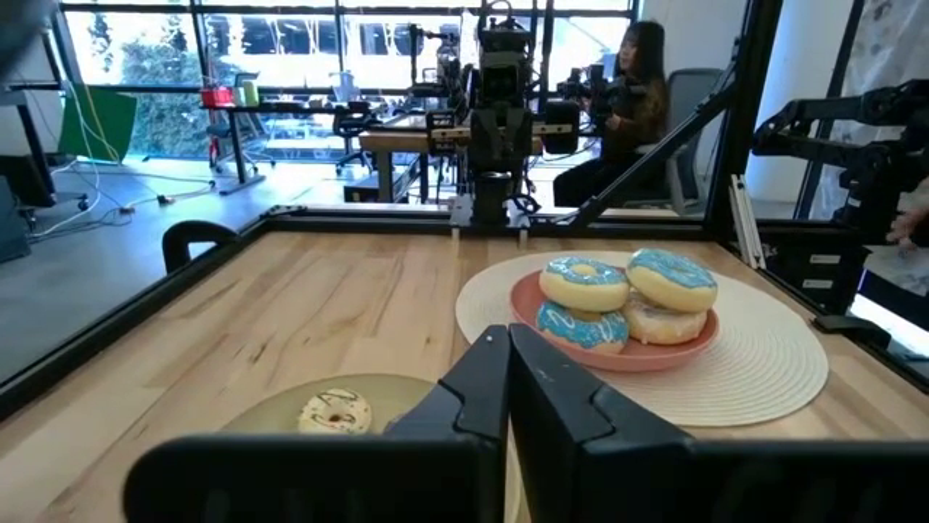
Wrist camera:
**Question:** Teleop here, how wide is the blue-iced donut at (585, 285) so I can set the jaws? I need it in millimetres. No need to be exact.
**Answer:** Around 81 mm.

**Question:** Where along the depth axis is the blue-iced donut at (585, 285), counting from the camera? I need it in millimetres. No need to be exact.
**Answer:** Around 417 mm.

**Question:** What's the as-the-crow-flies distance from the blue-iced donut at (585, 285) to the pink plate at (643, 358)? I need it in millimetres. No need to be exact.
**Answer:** Around 78 mm.

